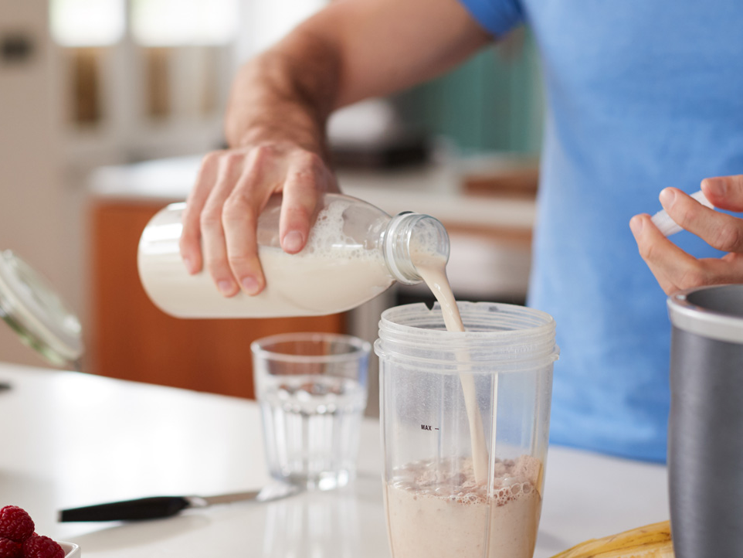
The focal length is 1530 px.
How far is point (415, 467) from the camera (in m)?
0.839
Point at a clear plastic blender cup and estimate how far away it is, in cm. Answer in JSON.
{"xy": [446, 461], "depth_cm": 82.9}
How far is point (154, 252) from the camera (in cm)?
98.1
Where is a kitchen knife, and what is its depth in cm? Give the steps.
Position in the image: (165, 506)
Endpoints: (58, 518), (299, 489)
Span in the image = √((299 − 58)² + (518 − 489)²) = 243 px
Physical span ≈ 15.3 cm
Distance from the camera = focal length × physical span / span in the image = 1530 × 15.3 / 243 = 96.3 cm
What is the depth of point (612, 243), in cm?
121.7
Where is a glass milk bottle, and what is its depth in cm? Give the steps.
Position in the image: (304, 275)
Endpoints: (144, 280), (449, 244)
Span in the image = √((449 − 144)² + (280 − 244)²) = 307 px
Physical span ≈ 18.7 cm
Distance from the camera = focal length × physical span / span in the image = 1530 × 18.7 / 307 = 93.2 cm
